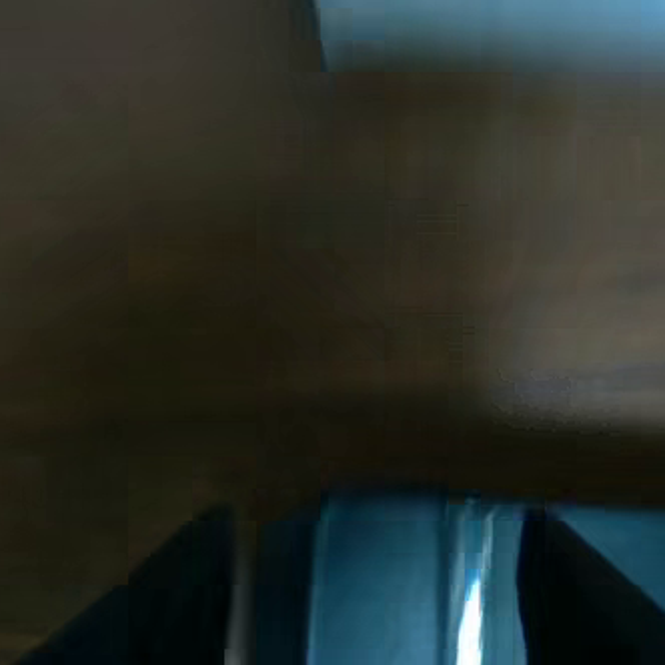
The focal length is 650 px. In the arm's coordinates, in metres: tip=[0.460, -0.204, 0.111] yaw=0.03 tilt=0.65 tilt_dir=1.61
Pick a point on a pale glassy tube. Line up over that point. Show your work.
Pale glassy tube: pixel (473, 595)
Where the gripper would land: (376, 482)
Gap right in the image ~ 0.033 m
Gap up in the image ~ -0.034 m
Image right, in the arm's axes = (cos(yaw), sin(yaw)) = (cos(0.03), sin(0.03)) = (1.000, 0.030)
Image up, in the arm's axes = (-sin(yaw), cos(yaw)) = (-0.030, 1.000)
Move = gap right * image right + gap up * image up = 0.033 * (1.000, 0.030) + (-0.034) * (-0.030, 1.000) = (0.034, -0.033) m
Target = tip + move = (0.460, -0.204) + (0.034, -0.033) = (0.494, -0.237) m
Length of the move = sqrt(0.034**2 + (-0.033)**2) = 0.047 m
Lined up to begin with (within 0.02 m)? 0.047 >= 0.02, so no
